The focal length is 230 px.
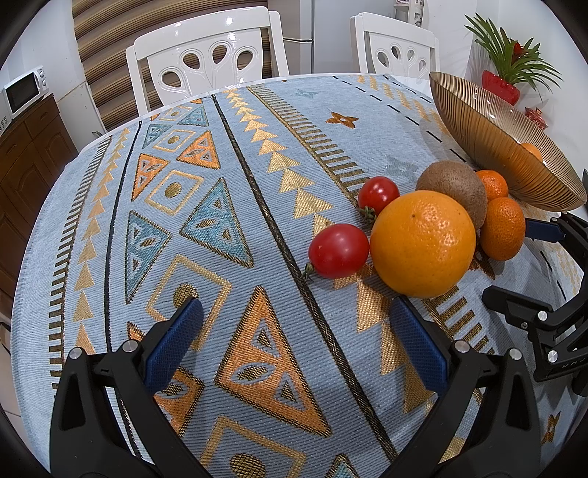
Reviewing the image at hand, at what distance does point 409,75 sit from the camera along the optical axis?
503mm

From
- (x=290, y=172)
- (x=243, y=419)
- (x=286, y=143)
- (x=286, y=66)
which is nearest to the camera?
(x=243, y=419)

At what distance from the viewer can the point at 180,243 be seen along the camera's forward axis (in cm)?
14.0

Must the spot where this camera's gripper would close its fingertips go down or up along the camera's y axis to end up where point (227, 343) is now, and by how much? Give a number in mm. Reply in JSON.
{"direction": "down", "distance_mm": 20}

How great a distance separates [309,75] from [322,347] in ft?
1.47

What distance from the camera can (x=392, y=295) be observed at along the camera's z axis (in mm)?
118

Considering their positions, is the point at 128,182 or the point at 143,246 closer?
the point at 143,246

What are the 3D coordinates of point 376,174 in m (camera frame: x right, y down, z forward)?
(0.069, -0.051, 0.177)

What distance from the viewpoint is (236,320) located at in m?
0.11

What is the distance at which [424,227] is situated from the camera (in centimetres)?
8.9

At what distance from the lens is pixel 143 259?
0.13 meters

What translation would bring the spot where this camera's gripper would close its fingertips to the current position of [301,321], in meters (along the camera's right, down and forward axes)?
(0.004, 0.009, -0.020)

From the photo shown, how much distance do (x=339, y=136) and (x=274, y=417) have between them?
0.23m

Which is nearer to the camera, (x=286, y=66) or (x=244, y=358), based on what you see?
(x=244, y=358)

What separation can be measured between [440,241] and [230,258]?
11.4 cm

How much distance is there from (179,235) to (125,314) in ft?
0.22

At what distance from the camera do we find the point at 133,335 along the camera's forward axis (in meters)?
0.10

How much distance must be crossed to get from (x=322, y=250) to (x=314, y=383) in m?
0.07

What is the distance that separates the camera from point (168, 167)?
192 millimetres

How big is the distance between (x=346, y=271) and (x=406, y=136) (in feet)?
0.66

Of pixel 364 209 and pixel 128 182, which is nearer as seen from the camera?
pixel 364 209

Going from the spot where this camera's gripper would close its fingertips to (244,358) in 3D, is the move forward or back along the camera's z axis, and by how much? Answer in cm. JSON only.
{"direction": "back", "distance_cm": 3.1}

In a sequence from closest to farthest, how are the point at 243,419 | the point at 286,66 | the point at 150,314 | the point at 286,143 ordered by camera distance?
the point at 243,419 → the point at 150,314 → the point at 286,143 → the point at 286,66

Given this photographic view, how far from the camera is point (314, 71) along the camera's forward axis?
2.845 feet

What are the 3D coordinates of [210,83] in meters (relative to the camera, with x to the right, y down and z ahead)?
(-0.191, -0.348, 0.408)

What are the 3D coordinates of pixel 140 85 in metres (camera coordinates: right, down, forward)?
(-0.346, -0.340, 0.336)

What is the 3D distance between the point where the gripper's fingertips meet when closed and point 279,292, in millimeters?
13
